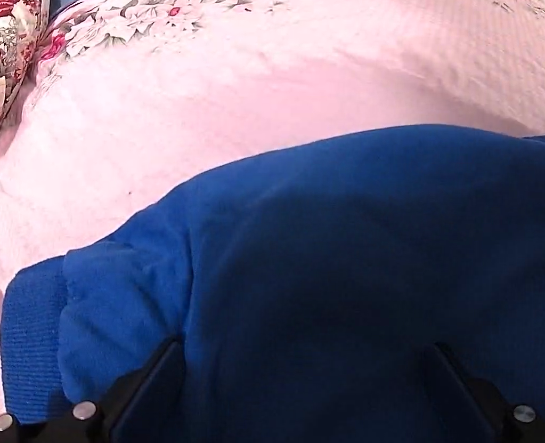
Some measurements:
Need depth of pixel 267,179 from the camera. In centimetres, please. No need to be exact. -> About 12 cm
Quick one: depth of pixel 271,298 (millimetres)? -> About 101 mm
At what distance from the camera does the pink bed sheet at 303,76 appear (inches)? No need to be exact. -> About 8 in
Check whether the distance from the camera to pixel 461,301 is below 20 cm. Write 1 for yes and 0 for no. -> 1
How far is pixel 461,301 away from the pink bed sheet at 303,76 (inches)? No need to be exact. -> About 7 in
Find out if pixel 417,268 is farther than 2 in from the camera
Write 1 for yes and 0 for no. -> 1
